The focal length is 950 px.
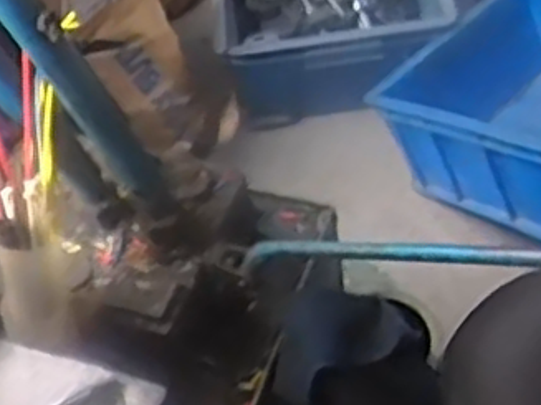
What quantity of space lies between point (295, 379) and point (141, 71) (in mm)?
537

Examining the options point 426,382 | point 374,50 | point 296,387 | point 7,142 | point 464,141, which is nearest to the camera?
point 7,142

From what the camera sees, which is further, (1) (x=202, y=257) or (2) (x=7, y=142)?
(1) (x=202, y=257)

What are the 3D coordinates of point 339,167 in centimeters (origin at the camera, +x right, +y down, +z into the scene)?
(8.9, -4.5, 122.0)

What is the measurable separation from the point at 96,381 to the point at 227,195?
0.232 meters

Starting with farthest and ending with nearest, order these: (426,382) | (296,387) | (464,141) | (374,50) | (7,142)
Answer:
(374,50)
(464,141)
(426,382)
(296,387)
(7,142)

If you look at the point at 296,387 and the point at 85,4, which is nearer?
the point at 296,387

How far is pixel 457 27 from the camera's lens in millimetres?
1160

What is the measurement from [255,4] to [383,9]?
18.1cm

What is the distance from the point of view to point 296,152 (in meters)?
1.236

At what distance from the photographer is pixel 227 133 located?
1.264m

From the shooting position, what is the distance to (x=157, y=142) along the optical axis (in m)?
1.167

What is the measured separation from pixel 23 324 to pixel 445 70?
67.3 centimetres

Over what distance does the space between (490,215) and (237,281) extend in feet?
1.391

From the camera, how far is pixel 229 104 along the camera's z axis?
1.261 metres

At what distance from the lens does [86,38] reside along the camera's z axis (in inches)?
42.44

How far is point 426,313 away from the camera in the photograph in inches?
36.14

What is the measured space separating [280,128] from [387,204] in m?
0.169

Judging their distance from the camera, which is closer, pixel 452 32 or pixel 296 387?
pixel 296 387

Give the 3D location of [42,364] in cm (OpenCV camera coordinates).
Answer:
(-13.6, 9.8, 58.8)

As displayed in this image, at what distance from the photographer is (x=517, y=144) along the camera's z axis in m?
0.914

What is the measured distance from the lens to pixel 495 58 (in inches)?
45.78

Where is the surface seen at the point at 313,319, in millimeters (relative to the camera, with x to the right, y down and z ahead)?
(33, 89, 721)
